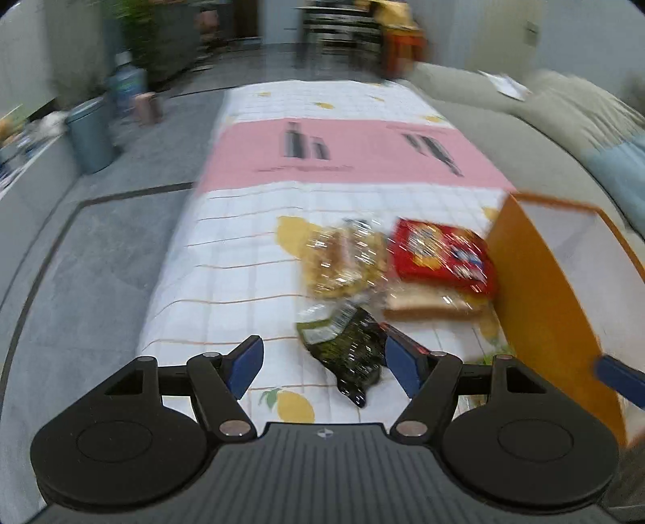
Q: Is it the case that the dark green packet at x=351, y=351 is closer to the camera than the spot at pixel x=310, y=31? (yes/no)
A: yes
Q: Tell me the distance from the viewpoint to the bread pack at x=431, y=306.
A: 0.279 metres
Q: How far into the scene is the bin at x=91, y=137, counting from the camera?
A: 1.084 metres
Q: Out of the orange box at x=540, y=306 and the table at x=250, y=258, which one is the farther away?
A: the table
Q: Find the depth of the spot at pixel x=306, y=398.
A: 0.239 metres
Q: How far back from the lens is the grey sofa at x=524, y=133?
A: 0.716 metres
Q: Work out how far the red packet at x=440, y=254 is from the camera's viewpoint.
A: 0.293 metres
